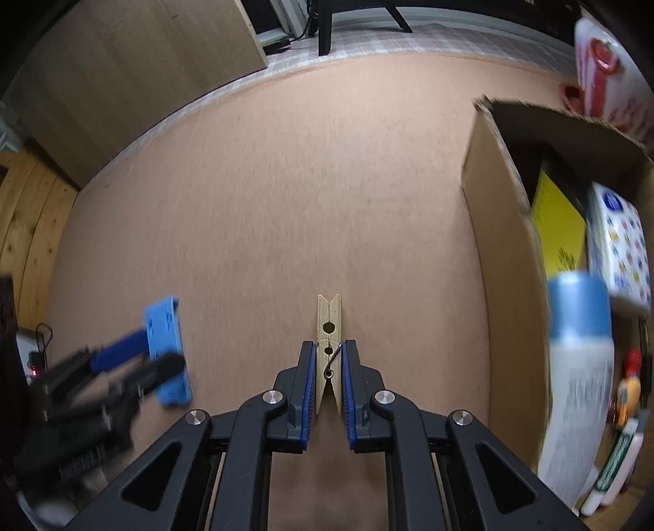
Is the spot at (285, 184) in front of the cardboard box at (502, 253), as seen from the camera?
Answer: No
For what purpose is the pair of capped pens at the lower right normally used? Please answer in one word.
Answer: Writing
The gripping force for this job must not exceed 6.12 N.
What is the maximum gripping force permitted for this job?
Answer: The maximum permitted gripping force is 6.12 N.
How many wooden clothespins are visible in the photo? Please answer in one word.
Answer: One
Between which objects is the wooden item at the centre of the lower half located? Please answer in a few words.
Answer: Between the gripper's two fingers
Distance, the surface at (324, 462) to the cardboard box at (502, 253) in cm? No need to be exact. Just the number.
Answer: 14
